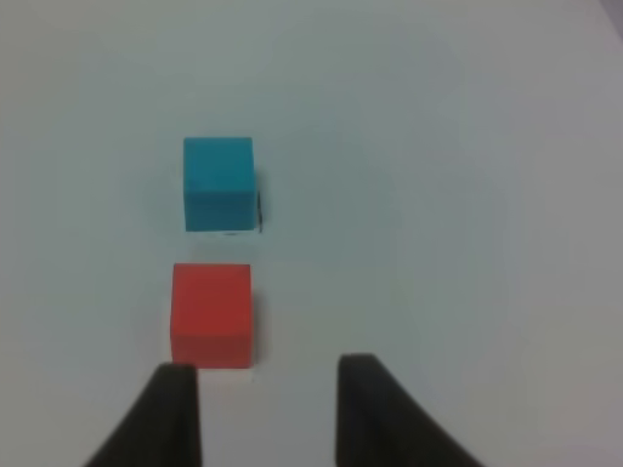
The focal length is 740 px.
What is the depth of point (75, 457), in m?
0.35
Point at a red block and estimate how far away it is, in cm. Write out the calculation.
Pixel: (211, 326)
Opposite edges: (211, 265), (211, 368)
Span in the image = 368 - 265 = 103 px
Physical span ≈ 5.3 cm
Depth = focal length · physical span / span in the image = 740 · 5.3 / 103 = 38.1 cm
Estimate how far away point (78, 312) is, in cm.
39.9
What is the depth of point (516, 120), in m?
0.51
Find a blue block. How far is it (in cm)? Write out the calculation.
Pixel: (219, 171)
Opposite edges: (220, 138), (220, 229)
Span in the image = 229 - 138 = 91 px
Physical span ≈ 5.4 cm
Depth = focal length · physical span / span in the image = 740 · 5.4 / 91 = 43.9 cm
